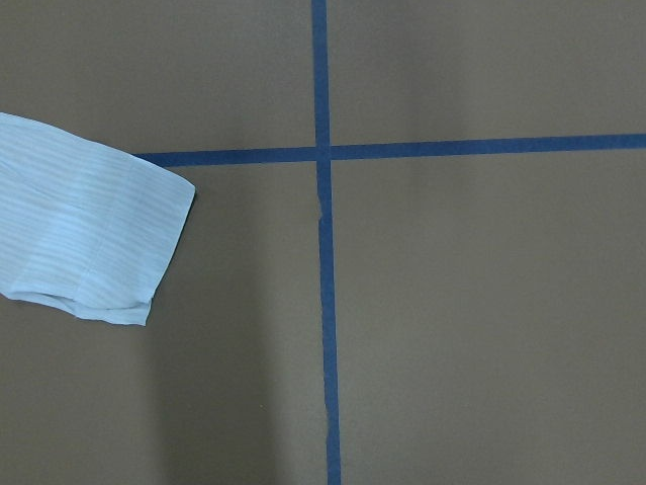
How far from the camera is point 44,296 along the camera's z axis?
0.336m

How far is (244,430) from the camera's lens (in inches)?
13.60

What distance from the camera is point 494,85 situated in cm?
32.2

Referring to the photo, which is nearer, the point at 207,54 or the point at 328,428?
the point at 207,54

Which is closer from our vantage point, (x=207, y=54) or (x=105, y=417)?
(x=207, y=54)

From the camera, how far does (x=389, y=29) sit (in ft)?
1.050

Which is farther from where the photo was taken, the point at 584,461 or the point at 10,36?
the point at 584,461

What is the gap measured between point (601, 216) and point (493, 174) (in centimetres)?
8.2

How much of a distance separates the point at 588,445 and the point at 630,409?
0.040 metres

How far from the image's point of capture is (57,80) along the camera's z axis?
326mm

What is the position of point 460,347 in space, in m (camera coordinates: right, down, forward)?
(0.100, 0.076, 0.338)

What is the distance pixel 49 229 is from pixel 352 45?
250 mm

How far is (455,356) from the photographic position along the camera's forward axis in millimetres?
339

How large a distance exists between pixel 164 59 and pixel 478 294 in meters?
0.276

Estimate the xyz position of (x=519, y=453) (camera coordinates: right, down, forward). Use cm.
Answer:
(14.5, 15.5, 34.4)

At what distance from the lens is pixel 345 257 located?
0.334 m

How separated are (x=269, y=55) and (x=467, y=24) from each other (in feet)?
0.451

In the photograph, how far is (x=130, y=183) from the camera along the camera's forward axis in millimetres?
330

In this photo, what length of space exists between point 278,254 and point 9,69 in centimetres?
22.8

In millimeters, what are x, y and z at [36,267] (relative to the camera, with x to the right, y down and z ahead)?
(-204, 18, 334)

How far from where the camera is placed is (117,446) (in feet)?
1.140
